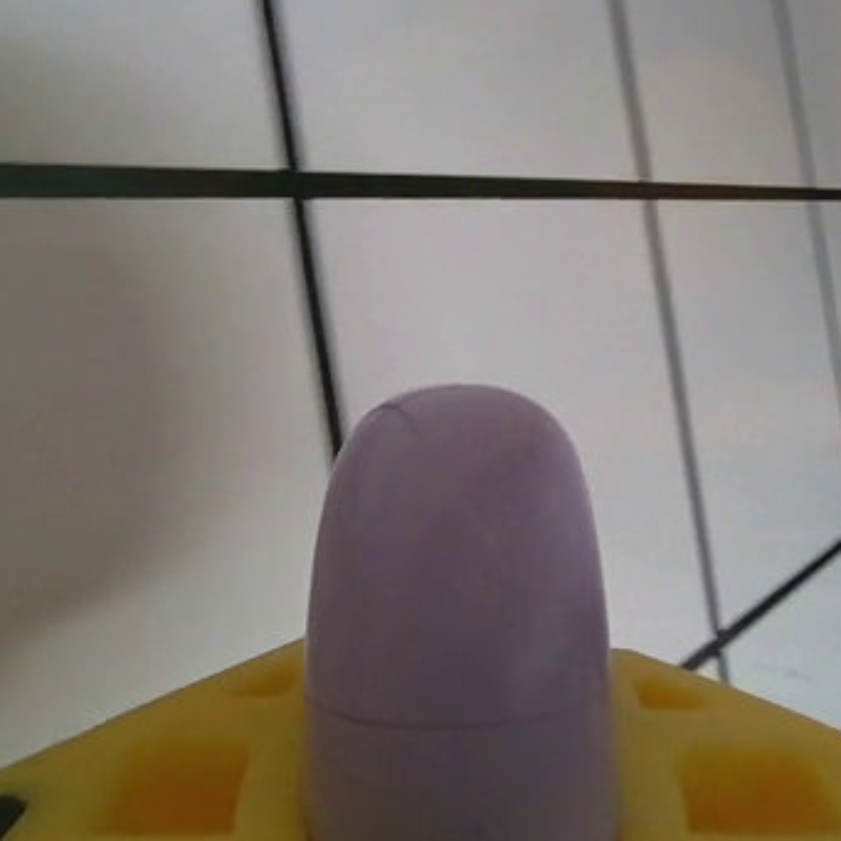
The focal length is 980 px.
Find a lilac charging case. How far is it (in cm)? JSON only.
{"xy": [462, 654], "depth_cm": 5.9}
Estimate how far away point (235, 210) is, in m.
0.128
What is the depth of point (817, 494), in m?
0.265
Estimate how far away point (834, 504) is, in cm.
27.3
